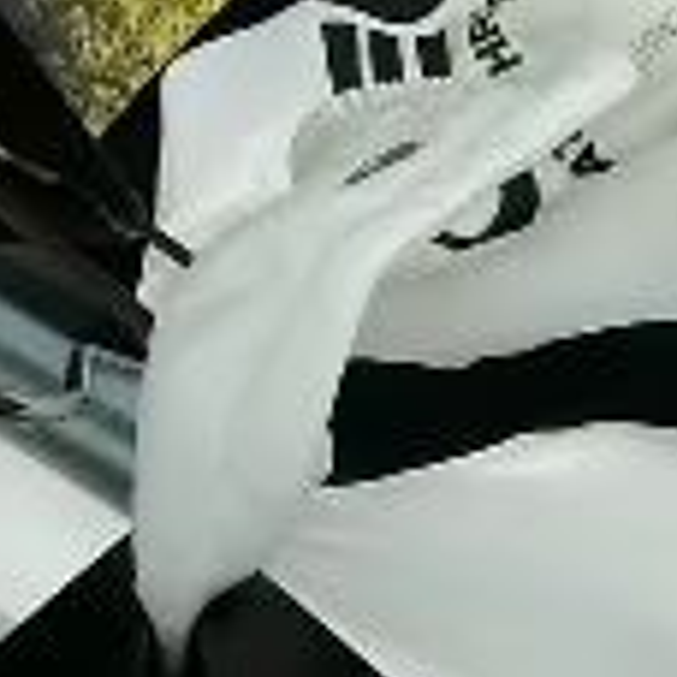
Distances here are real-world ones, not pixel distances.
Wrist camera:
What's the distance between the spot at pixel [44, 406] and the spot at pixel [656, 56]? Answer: 25 centimetres
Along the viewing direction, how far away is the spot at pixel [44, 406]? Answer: 49 centimetres
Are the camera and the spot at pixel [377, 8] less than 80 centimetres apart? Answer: Yes
